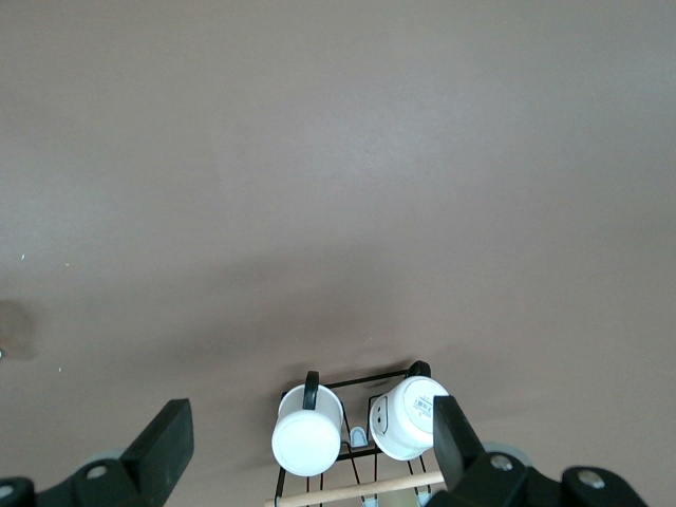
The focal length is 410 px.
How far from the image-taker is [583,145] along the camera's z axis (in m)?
0.60

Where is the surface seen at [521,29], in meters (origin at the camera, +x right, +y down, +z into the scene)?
(0.255, -0.319, 0.572)

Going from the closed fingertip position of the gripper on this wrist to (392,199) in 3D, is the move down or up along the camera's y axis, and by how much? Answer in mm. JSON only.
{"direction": "up", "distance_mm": 143}

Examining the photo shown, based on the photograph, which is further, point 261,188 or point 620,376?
point 620,376

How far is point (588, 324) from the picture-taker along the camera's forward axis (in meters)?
0.65

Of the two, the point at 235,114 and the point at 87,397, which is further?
the point at 87,397

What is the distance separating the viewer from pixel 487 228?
620mm

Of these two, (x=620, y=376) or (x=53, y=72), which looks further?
(x=620, y=376)

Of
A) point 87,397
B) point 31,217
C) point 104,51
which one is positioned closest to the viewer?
point 104,51

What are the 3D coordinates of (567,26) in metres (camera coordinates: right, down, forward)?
(0.321, -0.323, 0.572)

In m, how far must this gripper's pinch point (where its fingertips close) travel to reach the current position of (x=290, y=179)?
0.47

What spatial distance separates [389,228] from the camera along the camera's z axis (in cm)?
61.7

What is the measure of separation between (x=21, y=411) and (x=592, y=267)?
0.94m

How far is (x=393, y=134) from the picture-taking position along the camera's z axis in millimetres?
594

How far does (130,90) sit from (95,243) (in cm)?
23.1

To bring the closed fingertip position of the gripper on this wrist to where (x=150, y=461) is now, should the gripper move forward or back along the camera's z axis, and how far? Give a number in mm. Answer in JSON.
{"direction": "back", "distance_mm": 47}

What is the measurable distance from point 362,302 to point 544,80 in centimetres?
41.9

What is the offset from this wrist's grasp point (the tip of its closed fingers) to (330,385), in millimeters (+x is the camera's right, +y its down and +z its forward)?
(-6, 149, 493)

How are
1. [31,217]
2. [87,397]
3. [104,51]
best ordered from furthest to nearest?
[87,397], [31,217], [104,51]

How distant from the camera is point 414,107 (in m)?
0.59

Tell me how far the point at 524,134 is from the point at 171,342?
0.62 meters

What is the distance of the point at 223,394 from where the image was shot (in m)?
0.66

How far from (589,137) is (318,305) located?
0.48m

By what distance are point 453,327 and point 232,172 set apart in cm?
41.3

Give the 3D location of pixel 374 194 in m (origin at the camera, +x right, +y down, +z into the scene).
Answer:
(0.050, -0.090, 0.608)

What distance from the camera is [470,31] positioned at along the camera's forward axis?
0.57 meters

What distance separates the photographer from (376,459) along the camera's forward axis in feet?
1.97
